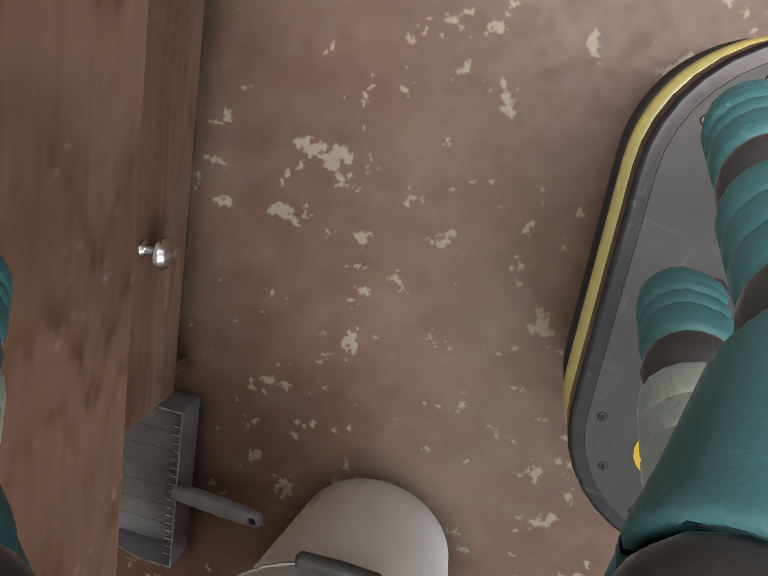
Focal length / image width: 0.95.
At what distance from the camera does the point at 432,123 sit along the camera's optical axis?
819 millimetres

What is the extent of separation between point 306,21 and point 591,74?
315 millimetres

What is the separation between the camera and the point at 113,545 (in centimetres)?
26.9

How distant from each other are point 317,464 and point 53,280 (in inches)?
32.07

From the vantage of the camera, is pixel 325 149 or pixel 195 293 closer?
pixel 325 149

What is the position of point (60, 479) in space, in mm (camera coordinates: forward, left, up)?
(224, 98, -58)

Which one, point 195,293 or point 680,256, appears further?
point 195,293

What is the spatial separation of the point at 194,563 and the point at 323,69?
721 mm

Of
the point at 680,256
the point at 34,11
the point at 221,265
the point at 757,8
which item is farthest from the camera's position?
the point at 221,265

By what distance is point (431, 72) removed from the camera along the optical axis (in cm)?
80.4

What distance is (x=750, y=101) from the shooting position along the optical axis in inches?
4.31

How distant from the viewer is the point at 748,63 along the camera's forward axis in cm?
51.7

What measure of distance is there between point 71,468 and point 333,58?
0.67 metres

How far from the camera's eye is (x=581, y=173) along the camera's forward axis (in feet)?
2.62

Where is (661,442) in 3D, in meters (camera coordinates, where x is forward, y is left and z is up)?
(0.108, -0.041, -0.023)

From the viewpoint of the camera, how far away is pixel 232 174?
0.89 metres

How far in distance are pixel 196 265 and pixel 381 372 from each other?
0.888 feet

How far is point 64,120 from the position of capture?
0.19 m

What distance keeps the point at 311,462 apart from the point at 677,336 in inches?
35.24

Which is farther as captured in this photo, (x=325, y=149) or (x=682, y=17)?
(x=325, y=149)

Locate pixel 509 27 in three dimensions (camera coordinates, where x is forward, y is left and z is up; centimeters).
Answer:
(77.3, -13.2, 27.4)

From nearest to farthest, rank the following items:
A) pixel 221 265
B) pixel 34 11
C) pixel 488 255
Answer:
1. pixel 34 11
2. pixel 488 255
3. pixel 221 265

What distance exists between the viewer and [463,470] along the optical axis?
36.69 inches
